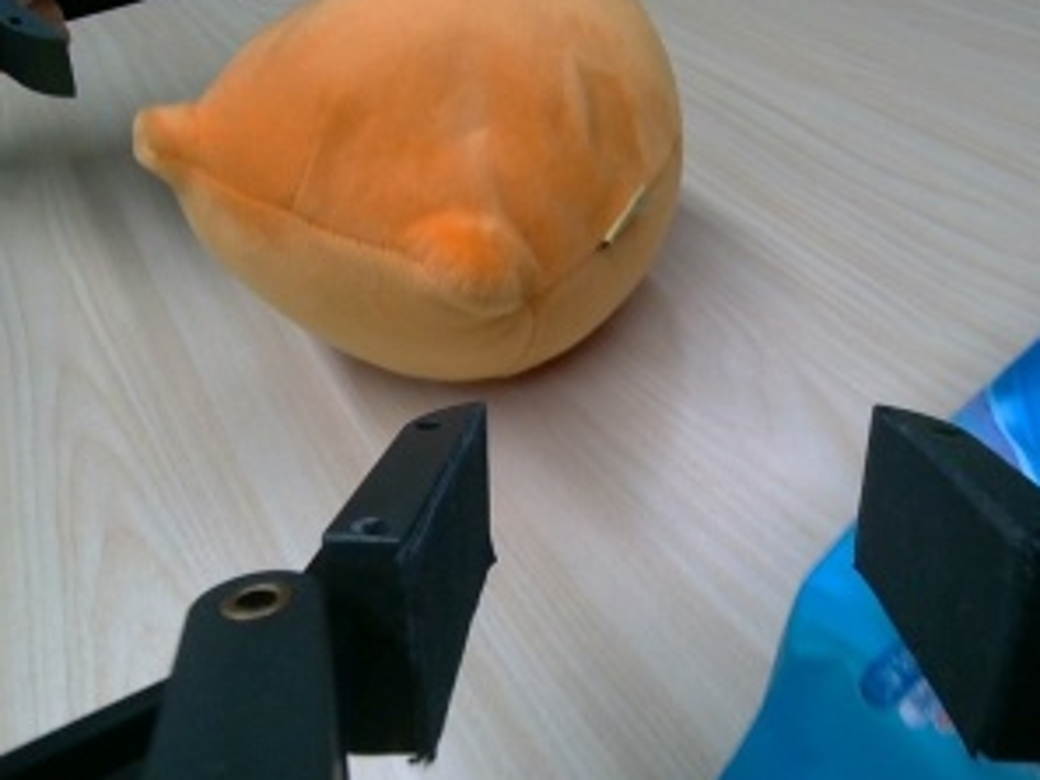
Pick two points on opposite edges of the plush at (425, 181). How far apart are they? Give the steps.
True span ≈ 13.5 cm
Edge pixels: (162, 181), (681, 181)
Span in the image = 681 - 162 = 519 px
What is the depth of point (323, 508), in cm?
21.1
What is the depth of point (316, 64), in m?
0.176
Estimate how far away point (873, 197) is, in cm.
29.4
